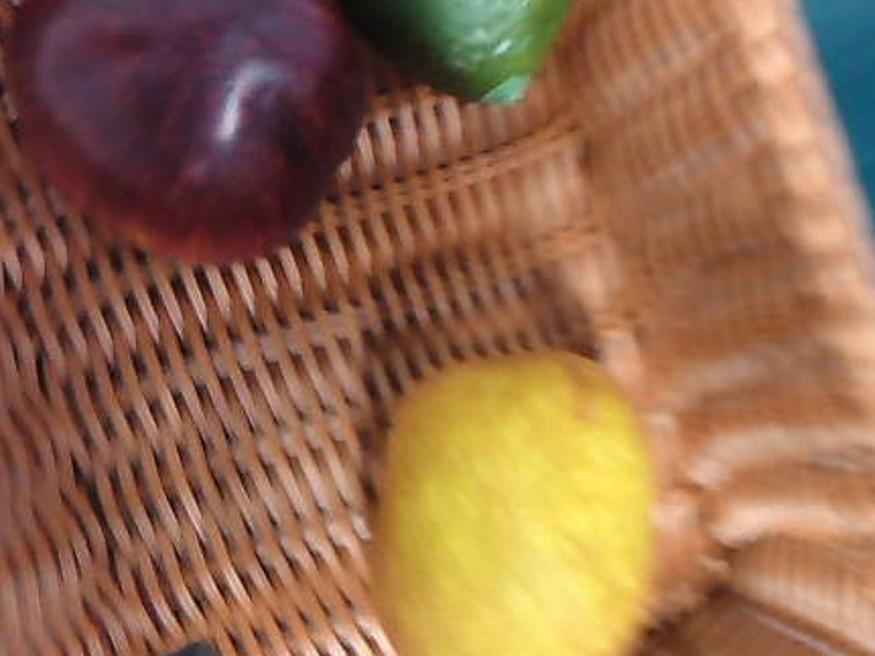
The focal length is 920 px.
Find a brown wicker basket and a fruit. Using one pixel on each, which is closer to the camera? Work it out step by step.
Brown wicker basket: at (143, 435), depth ≈ 20.0 cm
Fruit: at (512, 520), depth ≈ 16.8 cm
Depths: 16.8 < 20.0
Closer: fruit
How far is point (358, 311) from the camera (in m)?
0.207
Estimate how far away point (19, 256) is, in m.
0.194
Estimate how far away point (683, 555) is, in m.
0.219
